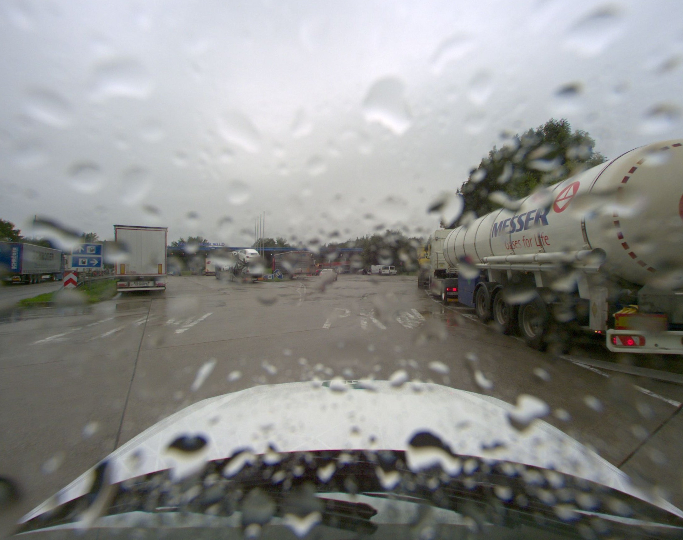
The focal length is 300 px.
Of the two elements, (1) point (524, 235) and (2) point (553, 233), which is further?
(1) point (524, 235)

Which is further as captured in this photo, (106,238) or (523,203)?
(106,238)

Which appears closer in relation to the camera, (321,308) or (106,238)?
(321,308)

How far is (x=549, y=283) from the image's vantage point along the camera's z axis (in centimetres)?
609

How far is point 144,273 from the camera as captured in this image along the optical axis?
17632 millimetres

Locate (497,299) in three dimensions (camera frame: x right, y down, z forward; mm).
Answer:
(3730, 694, 7270)

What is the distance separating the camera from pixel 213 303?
43.2 ft

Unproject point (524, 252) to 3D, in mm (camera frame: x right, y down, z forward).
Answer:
(3871, -358, 6411)

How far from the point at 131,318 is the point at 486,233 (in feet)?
35.3

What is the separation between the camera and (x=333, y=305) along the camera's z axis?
12.0 meters

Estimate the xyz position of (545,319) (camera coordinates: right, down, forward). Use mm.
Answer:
(3470, 831, 5184)

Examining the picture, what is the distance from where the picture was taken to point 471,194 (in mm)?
21321

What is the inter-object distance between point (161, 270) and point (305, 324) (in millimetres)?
14038

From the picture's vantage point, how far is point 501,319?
7143 millimetres

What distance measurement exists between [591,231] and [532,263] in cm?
170

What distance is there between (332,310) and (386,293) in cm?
755

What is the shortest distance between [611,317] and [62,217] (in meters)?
21.0

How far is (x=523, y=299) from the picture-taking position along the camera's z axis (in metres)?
5.92

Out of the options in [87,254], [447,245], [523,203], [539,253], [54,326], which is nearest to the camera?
[539,253]

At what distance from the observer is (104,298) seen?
51.9 feet

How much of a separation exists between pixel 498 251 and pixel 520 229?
1.37 metres

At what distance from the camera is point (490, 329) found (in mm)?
7342

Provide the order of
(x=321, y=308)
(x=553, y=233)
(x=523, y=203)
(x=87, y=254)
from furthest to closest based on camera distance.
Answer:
(x=87, y=254)
(x=321, y=308)
(x=523, y=203)
(x=553, y=233)
